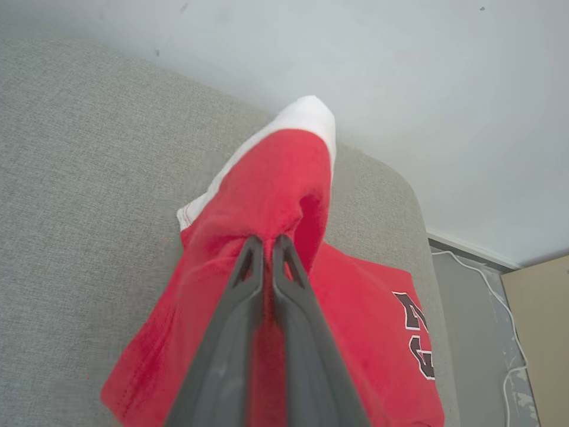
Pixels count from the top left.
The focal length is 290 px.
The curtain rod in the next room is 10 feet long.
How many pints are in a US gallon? Eight pints
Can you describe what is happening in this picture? A dark gripper is pinching a piece of red fabric that has a white band and some black markings on it. The fabric is bunched up above a grey textured surface. A pale wall is behind it, and a white cable runs along the right side.
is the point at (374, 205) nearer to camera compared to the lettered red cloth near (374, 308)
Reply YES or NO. NO
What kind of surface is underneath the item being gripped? It is over a flat, grey surface with a woven-looking texture.
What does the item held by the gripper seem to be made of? It seems to be made of soft fabric.
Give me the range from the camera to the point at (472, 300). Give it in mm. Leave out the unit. 829
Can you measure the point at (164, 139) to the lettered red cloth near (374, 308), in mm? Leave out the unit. 256
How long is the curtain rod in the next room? The curtain rod is 10 feet long.
